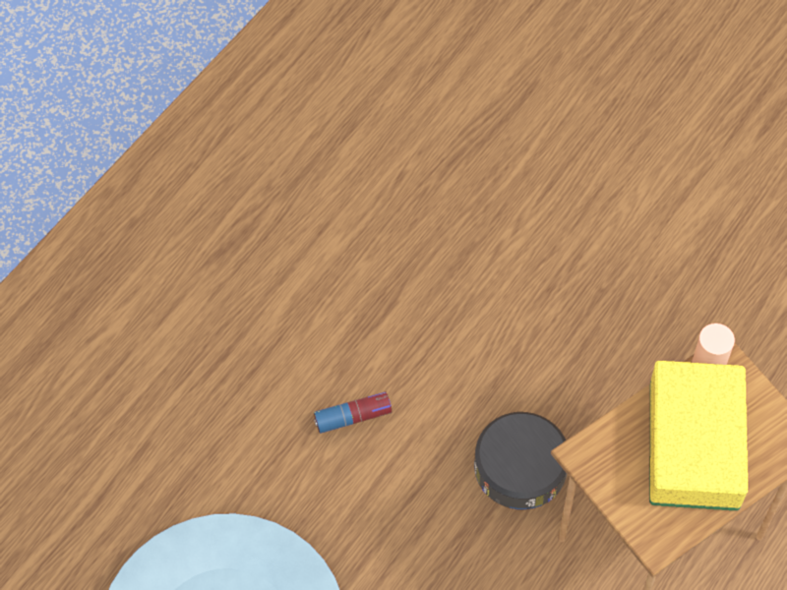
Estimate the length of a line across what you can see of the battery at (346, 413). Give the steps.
True size ≈ 7.2 cm
Edges: (315, 423), (389, 401)
Size in the image = √((389 − 315)² + (423 − 401)²) = 77 px
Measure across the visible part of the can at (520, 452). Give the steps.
True size ≈ 8.8 cm
Edges: (520, 412), (520, 508)
Size in the image = 508 − 412 = 96 px
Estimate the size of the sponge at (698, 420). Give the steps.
True size ≈ 11.4 cm
Edges: (698, 363), (698, 507)
Size in the image = 507 − 363 = 144 px
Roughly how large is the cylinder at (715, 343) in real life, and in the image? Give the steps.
True size ≈ 3.2 cm
Edges: (709, 363), (721, 325)
Size in the image = √((721 − 709)² + (363 − 325)²) = 40 px
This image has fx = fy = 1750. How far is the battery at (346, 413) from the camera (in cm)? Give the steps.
Distance from the camera = focal length × true size / size in the image = 1750 × 7.2 / 77 = 163.6 cm
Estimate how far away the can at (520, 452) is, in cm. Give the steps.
Distance from the camera = focal length × true size / size in the image = 1750 × 8.8 / 96 = 160.4 cm
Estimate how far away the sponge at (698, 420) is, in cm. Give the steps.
Distance from the camera = focal length × true size / size in the image = 1750 × 11.4 / 144 = 138.5 cm
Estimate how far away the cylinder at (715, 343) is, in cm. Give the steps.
Distance from the camera = focal length × true size / size in the image = 1750 × 3.2 / 40 = 140.0 cm
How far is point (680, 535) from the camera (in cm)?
135.8
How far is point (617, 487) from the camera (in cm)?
137.7
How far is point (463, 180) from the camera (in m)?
1.750
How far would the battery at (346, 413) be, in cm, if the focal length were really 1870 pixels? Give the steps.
Distance from the camera = focal length × true size / size in the image = 1870 × 7.2 / 77 = 174.9 cm
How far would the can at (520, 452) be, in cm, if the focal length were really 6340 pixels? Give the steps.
Distance from the camera = focal length × true size / size in the image = 6340 × 8.8 / 96 = 581.2 cm
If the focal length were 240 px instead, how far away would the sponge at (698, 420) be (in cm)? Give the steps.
Distance from the camera = focal length × true size / size in the image = 240 × 11.4 / 144 = 19.0 cm
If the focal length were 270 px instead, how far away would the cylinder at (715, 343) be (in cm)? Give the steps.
Distance from the camera = focal length × true size / size in the image = 270 × 3.2 / 40 = 21.6 cm
